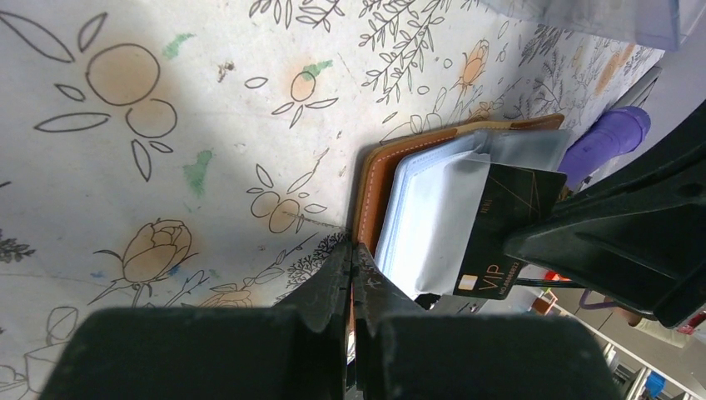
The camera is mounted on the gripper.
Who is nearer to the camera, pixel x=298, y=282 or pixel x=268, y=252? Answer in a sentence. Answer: Pixel x=268, y=252 is closer.
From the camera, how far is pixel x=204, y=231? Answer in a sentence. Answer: I'd estimate 3.9 inches.
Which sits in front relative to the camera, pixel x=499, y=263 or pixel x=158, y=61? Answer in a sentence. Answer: Pretty sure it's pixel x=158, y=61.
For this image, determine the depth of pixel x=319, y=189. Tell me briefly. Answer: Approximately 4.9 inches.
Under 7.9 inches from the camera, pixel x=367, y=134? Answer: yes
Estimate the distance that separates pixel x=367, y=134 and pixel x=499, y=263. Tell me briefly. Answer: Straight line: 4.5 inches.
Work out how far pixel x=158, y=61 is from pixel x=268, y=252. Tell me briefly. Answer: Close to 2.7 inches.
